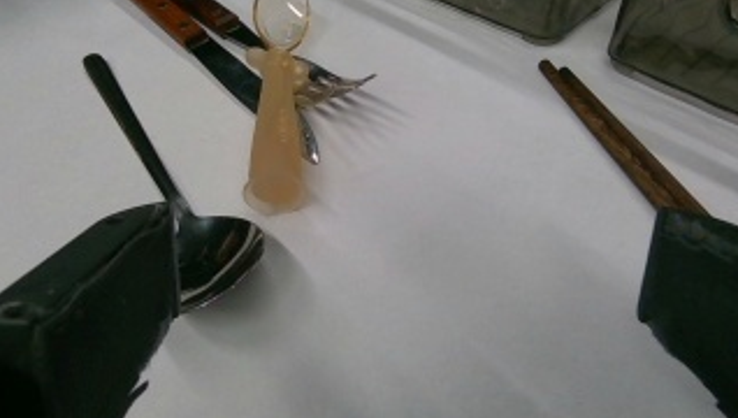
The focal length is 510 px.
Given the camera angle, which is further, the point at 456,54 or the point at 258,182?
the point at 456,54

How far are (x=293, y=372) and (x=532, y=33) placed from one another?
17.0cm

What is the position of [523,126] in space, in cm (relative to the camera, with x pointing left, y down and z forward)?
(-5.7, -3.1, 18.8)

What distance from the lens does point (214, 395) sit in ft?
0.452

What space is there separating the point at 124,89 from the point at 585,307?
0.214 metres

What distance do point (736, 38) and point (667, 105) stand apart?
31 millimetres

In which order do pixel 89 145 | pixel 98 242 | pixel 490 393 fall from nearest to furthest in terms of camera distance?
pixel 98 242, pixel 490 393, pixel 89 145

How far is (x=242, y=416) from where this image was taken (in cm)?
13.4

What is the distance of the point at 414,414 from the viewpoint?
0.424 ft

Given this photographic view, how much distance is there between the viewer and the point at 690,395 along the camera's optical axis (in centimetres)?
12.5

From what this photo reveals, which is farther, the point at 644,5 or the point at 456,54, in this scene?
the point at 456,54

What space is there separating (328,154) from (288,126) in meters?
0.019

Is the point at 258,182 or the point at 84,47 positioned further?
the point at 84,47

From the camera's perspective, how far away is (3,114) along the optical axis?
230 millimetres

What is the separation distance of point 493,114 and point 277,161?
8.4cm

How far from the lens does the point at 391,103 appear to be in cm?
20.5

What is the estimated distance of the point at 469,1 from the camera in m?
0.231

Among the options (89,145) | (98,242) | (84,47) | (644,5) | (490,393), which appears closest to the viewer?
(98,242)

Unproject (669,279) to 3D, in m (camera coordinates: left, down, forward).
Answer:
(-0.047, 0.011, 0.080)

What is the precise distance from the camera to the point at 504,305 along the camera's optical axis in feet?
0.475

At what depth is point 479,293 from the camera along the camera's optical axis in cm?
14.8

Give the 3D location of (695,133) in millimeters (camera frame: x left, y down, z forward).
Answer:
(-114, -26, 177)

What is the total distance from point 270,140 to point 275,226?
30 mm
